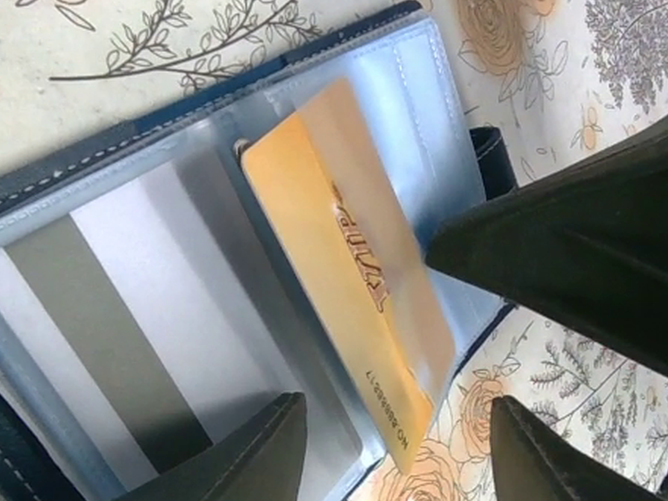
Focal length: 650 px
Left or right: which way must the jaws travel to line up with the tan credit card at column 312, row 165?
left
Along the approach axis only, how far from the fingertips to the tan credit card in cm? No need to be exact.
4 cm
